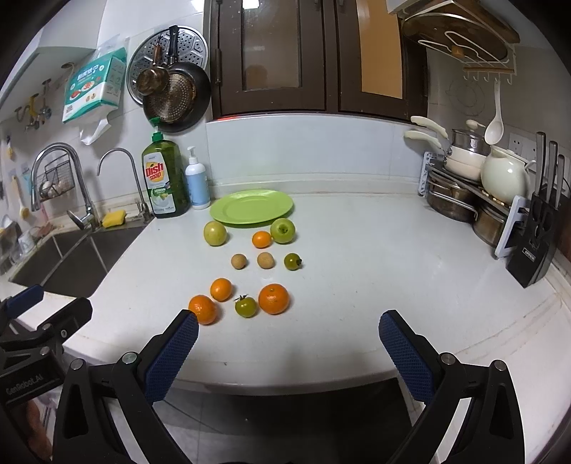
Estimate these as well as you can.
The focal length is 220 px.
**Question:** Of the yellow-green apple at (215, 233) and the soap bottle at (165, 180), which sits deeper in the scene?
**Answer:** soap bottle

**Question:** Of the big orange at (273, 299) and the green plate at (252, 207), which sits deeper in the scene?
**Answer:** green plate

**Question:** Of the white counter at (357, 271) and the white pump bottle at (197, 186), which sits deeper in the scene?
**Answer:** white pump bottle

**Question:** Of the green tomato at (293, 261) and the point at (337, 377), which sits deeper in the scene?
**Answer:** green tomato at (293, 261)

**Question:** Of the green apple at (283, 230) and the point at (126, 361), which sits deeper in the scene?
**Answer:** green apple at (283, 230)

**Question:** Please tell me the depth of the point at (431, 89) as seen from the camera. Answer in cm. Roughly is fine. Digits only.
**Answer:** 52

